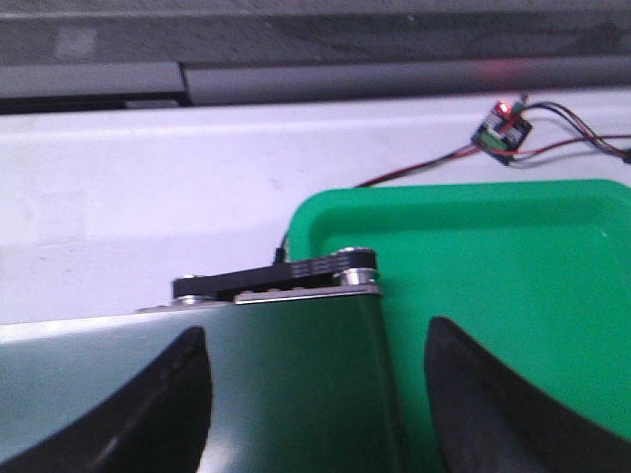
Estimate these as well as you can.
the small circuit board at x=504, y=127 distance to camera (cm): 39
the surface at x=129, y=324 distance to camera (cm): 25
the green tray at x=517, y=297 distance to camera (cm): 34
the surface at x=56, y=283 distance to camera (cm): 31
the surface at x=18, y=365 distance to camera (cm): 23
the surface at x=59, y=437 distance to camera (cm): 7
